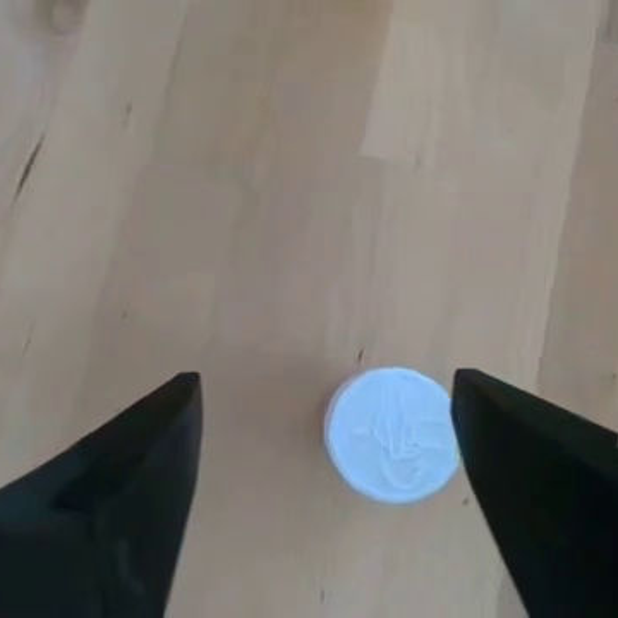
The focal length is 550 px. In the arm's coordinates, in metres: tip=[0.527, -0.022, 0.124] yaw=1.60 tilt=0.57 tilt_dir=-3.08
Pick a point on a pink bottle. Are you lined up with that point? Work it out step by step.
Pink bottle: at (388, 435)
Going straight down, the gripper lands at: (323, 409)
Offset right in the picture: about 0.019 m
Offset up in the picture: about -0.008 m
Picture right, in the arm's axes = (cos(yaw), sin(yaw)) = (cos(1.60), sin(1.60)) = (-0.029, 1.000)
Picture up, in the arm's axes = (-sin(yaw), cos(yaw)) = (-1.000, -0.029)
Move = offset right * picture right + offset up * picture up = 0.019 * (-0.029, 1.000) + (-0.008) * (-1.000, -0.029) = (0.007, 0.019) m
Goal = tip + move = (0.527, -0.022) + (0.007, 0.019) = (0.534, -0.003) m
Length of the move = sqrt(0.007^2 + 0.019^2) = 0.02025 m
Lined up (within 0.02 m)? 0.02025 >= 0.02, so no
